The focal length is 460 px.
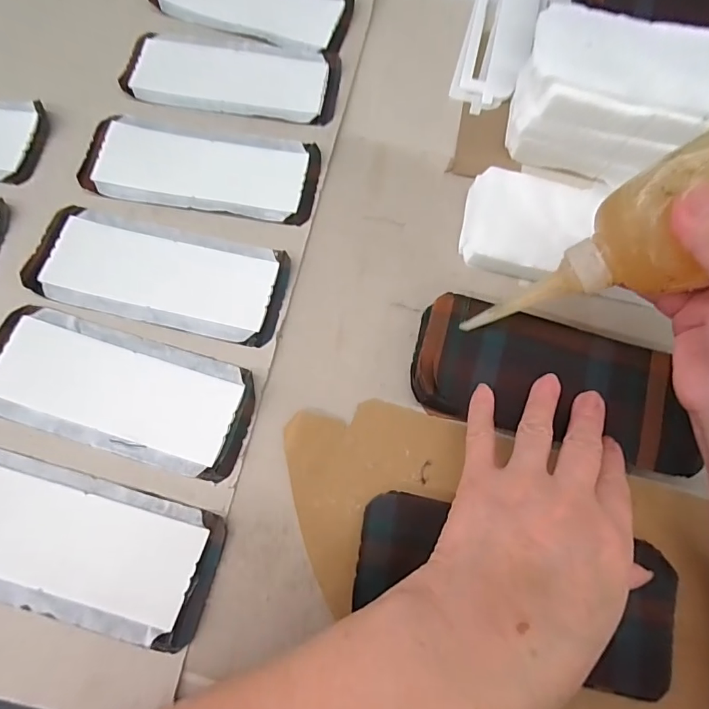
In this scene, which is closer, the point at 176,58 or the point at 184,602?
the point at 184,602

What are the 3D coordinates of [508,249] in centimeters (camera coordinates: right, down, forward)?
(10.6, -7.3, 31.8)

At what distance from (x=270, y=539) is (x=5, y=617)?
14.1cm

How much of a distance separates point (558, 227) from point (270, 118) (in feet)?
0.758

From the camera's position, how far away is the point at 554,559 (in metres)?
0.186

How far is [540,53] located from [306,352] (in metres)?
0.249

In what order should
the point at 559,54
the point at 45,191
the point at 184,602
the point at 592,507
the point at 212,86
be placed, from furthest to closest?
the point at 212,86 → the point at 45,191 → the point at 559,54 → the point at 184,602 → the point at 592,507

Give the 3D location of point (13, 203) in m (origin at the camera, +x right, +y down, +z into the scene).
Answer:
(-0.242, -0.107, 0.327)

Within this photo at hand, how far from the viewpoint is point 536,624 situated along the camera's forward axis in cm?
17.2

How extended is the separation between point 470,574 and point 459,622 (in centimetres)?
1.9

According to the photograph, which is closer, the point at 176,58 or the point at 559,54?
the point at 559,54

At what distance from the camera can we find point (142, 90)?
36.1 centimetres

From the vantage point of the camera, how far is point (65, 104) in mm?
351

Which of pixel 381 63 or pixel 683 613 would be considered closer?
pixel 683 613

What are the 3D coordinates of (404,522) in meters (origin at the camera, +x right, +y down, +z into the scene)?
(0.027, 0.092, 0.253)

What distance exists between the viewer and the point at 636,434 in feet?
0.897

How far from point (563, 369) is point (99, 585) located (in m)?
0.293

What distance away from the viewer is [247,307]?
30.3cm

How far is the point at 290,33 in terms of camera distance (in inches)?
15.15

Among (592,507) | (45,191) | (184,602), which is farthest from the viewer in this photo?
(45,191)

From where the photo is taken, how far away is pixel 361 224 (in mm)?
333

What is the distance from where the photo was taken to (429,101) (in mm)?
375

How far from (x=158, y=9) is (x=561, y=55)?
329 mm
